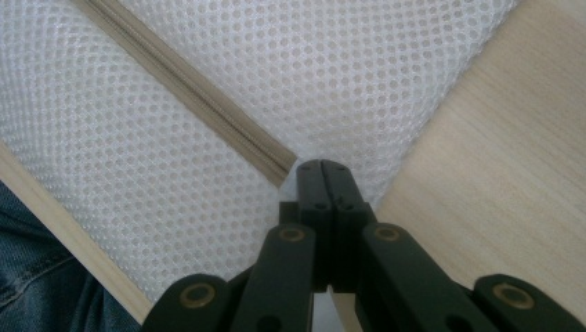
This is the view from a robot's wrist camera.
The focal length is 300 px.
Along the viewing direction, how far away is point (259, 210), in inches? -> 3.7 inches.
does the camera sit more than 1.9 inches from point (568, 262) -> Yes.
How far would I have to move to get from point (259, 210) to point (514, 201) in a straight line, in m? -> 0.091 meters.
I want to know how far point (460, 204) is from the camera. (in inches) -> 4.3 inches.
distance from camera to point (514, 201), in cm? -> 10.7 centimeters.
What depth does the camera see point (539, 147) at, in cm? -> 10.6 centimeters.
